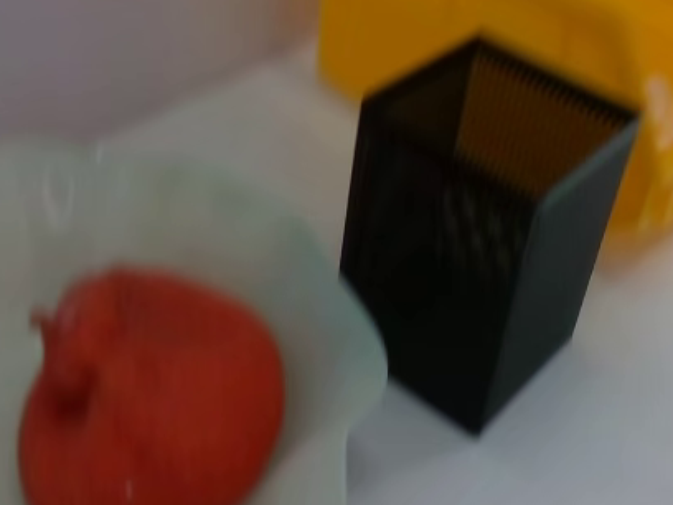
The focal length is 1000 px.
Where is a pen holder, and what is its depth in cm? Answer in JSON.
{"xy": [470, 212], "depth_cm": 31.8}
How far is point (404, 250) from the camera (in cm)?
34.5
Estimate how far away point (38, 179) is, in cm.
38.3
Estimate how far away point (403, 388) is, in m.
0.378
